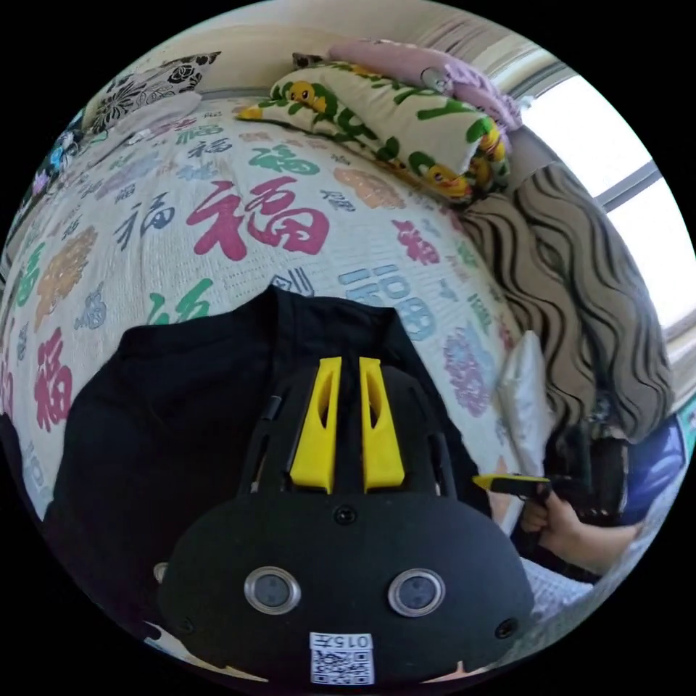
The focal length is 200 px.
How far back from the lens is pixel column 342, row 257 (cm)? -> 28.4 centimeters
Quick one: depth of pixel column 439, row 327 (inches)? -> 13.3 inches
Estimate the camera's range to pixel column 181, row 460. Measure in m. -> 0.134 meters
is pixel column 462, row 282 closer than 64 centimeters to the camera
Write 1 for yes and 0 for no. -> 1
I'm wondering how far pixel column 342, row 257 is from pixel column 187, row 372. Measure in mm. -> 251 millimeters
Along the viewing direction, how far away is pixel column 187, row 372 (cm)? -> 15.5 centimeters
